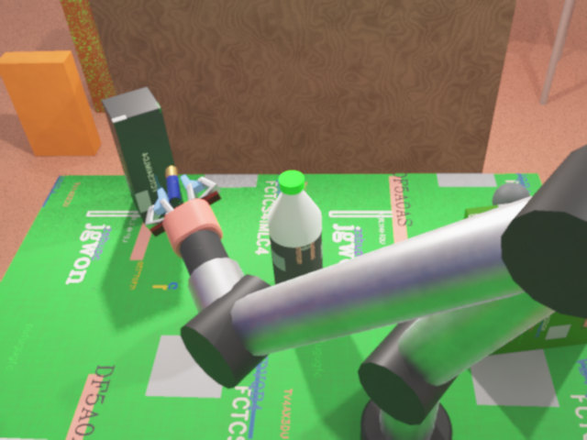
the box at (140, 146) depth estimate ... 88.4 centimeters.
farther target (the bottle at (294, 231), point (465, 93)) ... Point (465, 93).
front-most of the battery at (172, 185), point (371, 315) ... Point (371, 315).
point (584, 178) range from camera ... 34.5 centimeters.
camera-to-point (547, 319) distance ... 71.8 centimeters.
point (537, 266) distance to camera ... 35.7 centimeters.
